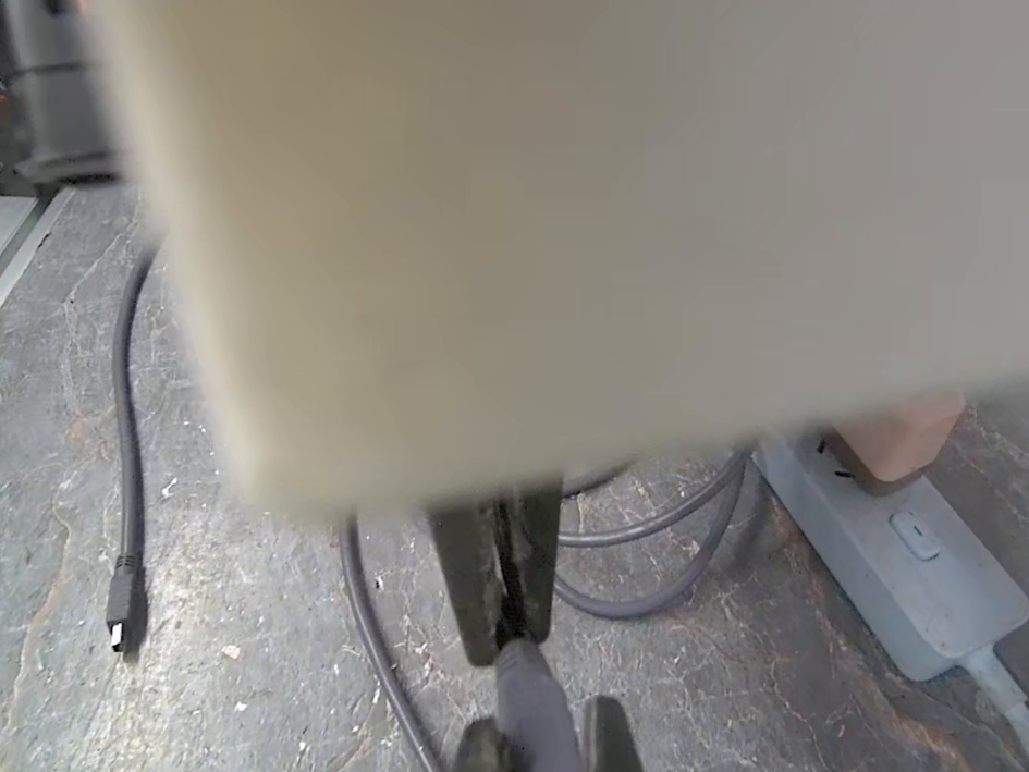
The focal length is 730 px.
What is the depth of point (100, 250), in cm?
39.1
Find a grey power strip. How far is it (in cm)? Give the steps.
Location: (929, 587)
Endpoints: (834, 575), (943, 498)
Size in pixels = √((943 − 834)² + (575 − 498)²) = 133 px
True size ≈ 4.9 cm
Distance = focal length × true size / size in pixels = 730 × 4.9 / 133 = 26.9 cm
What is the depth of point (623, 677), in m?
0.259
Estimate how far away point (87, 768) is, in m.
0.235
